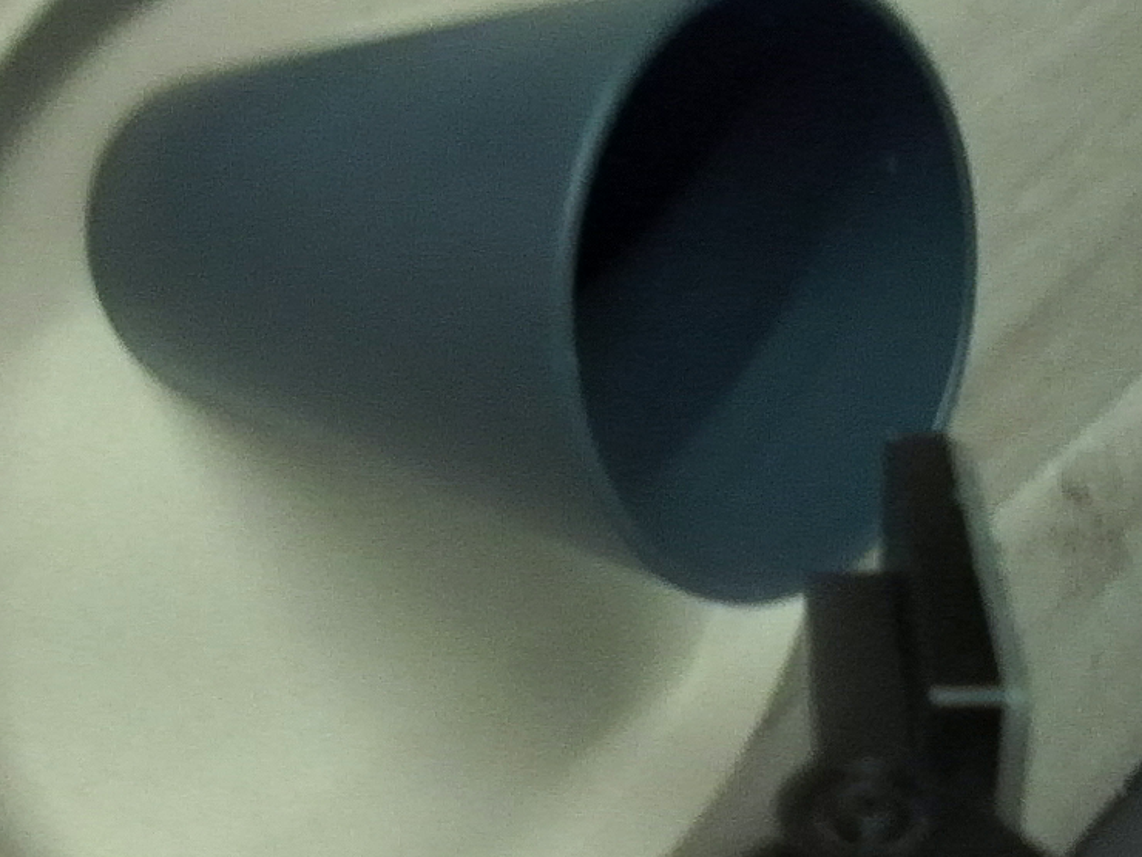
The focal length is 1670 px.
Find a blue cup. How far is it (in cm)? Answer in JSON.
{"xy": [554, 244], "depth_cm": 20.6}
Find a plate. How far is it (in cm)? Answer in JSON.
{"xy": [327, 731], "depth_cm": 36.6}
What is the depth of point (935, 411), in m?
0.266
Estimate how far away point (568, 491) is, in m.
0.223
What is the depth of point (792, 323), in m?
0.289
